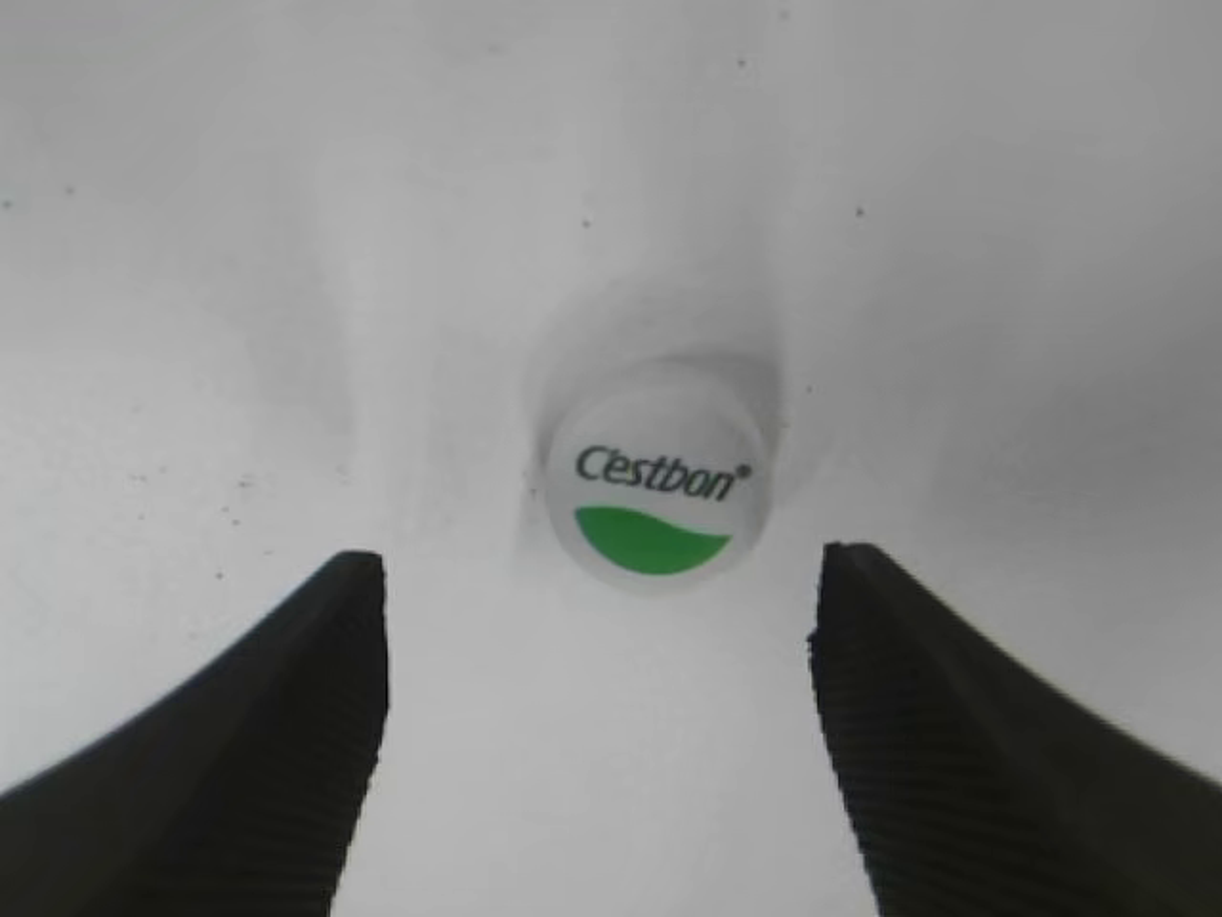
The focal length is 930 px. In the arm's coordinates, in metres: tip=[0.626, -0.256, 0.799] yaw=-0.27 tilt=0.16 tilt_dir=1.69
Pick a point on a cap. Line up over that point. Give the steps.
Cap: at (653, 488)
Where the gripper would land: (610, 577)
Error right in the image: about 0.005 m
Error up in the image: about 0.018 m
Image right, in the arm's axes = (cos(yaw), sin(yaw)) = (cos(-0.27), sin(-0.27)) = (0.964, -0.267)
Image up, in the arm's axes = (-sin(yaw), cos(yaw)) = (0.267, 0.964)
Move = error right * image right + error up * image up = 0.005 * (0.964, -0.267) + 0.018 * (0.267, 0.964) = (0.010, 0.016) m
Goal = tip + move = (0.626, -0.256) + (0.010, 0.016) = (0.636, -0.240) m
Length of the move = sqrt(0.010^2 + 0.016^2) = 0.019 m
Lined up before the move (within 0.02 m)? 0.019 < 0.02, so yes
